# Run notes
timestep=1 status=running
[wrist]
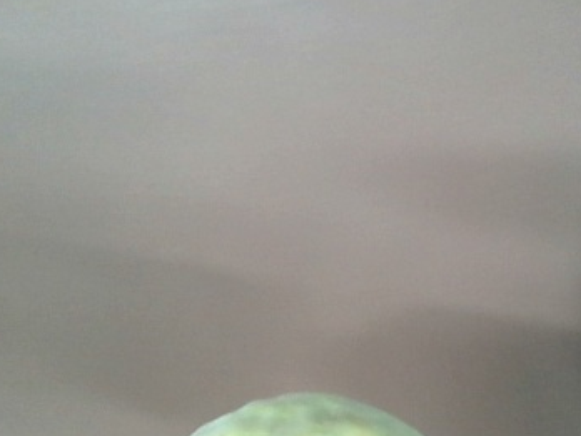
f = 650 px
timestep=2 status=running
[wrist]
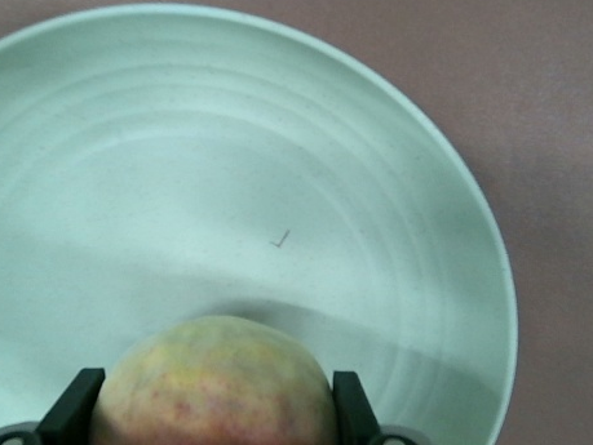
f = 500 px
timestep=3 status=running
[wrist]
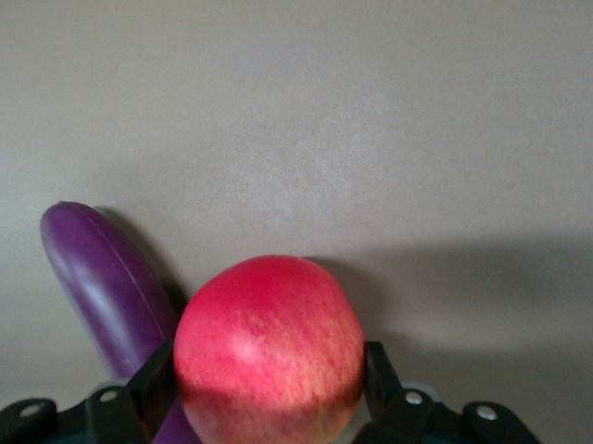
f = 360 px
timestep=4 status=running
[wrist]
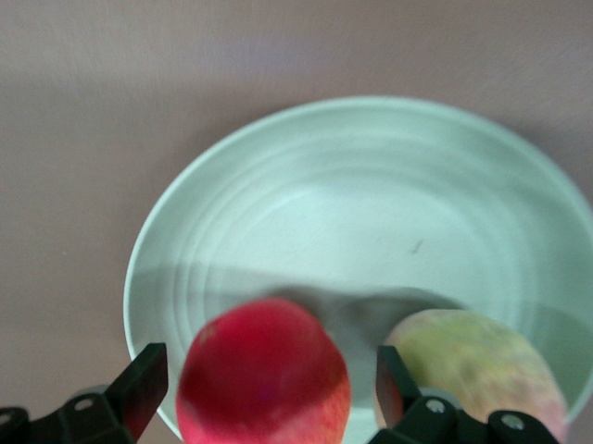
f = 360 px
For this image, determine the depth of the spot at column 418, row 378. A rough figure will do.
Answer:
Around 14 cm
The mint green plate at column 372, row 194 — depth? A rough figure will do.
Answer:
Around 17 cm
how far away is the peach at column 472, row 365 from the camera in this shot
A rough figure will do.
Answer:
Around 14 cm
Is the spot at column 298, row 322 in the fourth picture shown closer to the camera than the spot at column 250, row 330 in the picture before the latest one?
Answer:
No
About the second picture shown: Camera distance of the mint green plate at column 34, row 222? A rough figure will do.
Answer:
Around 17 cm
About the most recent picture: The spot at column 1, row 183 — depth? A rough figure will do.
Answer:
Around 18 cm
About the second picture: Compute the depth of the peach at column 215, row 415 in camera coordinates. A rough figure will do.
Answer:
Around 12 cm
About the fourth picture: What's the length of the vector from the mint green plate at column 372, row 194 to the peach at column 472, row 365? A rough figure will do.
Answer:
Around 8 cm
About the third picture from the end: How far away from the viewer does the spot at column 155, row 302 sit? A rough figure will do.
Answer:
Around 18 cm
